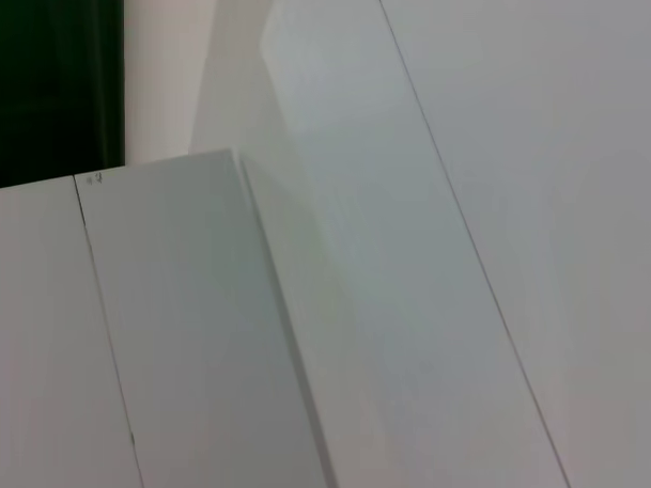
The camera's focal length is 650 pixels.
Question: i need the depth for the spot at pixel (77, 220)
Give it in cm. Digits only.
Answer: 149.3

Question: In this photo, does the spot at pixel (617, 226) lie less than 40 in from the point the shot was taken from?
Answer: Yep

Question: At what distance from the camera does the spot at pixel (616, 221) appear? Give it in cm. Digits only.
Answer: 50.9

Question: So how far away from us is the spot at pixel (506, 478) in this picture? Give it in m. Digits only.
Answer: 0.720

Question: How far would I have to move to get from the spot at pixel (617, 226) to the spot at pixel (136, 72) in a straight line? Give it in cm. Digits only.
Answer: 242.2

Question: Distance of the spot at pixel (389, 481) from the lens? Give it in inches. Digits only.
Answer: 41.0

